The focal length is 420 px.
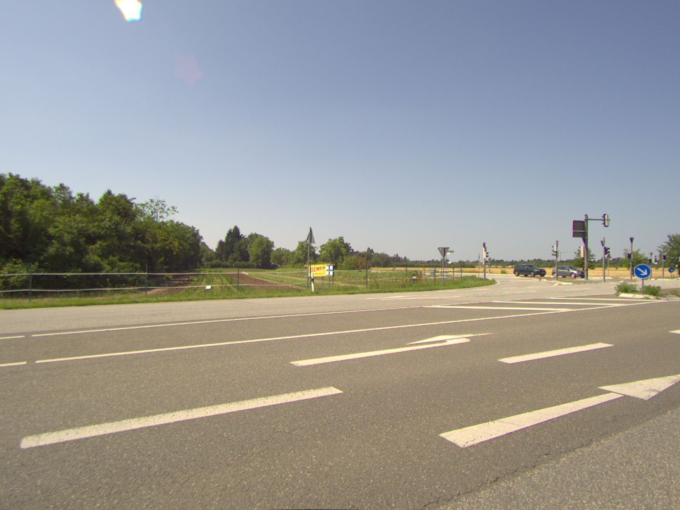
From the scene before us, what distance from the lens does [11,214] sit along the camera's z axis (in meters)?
36.7

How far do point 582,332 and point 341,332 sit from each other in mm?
4944

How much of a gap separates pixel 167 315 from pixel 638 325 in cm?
1100

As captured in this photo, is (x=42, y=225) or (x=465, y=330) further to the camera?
(x=42, y=225)

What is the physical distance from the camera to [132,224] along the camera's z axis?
205ft

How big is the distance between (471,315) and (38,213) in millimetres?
39213

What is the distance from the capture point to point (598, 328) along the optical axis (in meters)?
9.39

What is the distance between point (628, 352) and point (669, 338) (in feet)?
6.70

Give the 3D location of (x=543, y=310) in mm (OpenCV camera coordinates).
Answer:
(5744, 1522, 12140)

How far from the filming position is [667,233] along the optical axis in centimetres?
7864

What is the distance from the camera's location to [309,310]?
35.6ft

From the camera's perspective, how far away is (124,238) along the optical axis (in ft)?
171

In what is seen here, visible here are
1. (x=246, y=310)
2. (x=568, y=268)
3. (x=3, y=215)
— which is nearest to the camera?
(x=246, y=310)

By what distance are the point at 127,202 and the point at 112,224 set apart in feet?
28.0

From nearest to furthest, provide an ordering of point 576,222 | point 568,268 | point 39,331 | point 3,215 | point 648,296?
point 39,331, point 648,296, point 3,215, point 576,222, point 568,268

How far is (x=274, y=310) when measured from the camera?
10880mm

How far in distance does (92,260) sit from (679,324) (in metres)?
42.0

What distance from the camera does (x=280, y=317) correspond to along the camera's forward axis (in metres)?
9.56

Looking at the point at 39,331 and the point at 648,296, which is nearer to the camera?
the point at 39,331

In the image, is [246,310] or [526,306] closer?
[246,310]

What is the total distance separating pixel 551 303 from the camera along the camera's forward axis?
1430cm

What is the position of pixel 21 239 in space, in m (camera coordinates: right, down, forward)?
(-28.63, -1.33, 36.24)

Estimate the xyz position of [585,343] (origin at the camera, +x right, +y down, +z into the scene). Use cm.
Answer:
(436, 153, 770)
